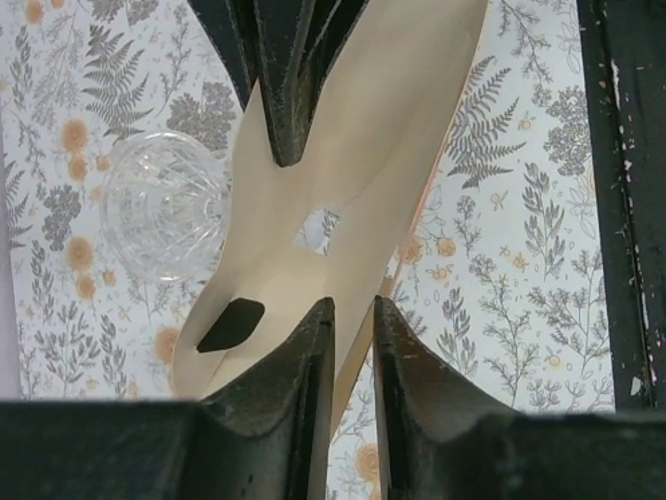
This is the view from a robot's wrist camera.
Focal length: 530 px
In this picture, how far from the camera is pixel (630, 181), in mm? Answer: 448
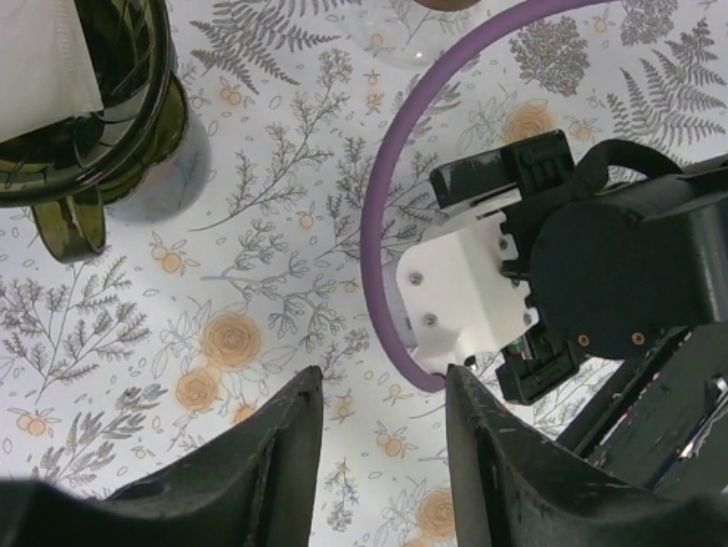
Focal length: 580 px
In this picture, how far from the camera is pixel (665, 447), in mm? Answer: 444
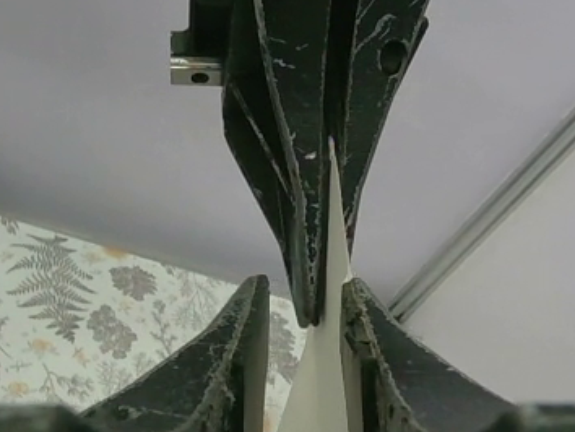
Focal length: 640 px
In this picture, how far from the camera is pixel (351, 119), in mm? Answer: 173
